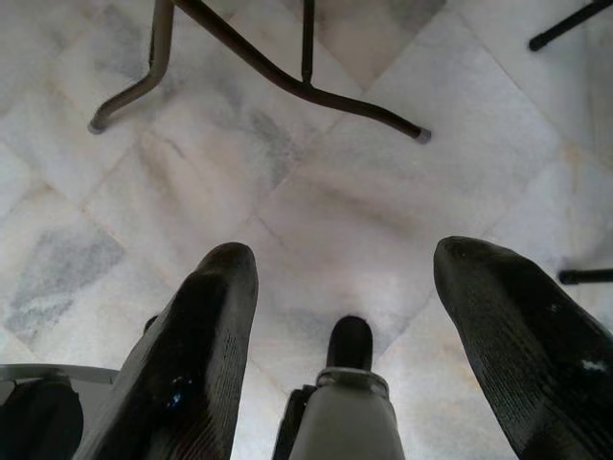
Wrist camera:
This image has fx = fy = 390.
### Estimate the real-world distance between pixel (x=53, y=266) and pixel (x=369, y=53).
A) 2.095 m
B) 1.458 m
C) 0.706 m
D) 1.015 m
C)

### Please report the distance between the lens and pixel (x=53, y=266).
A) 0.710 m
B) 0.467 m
A)

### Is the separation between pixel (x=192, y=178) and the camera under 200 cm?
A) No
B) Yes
B)

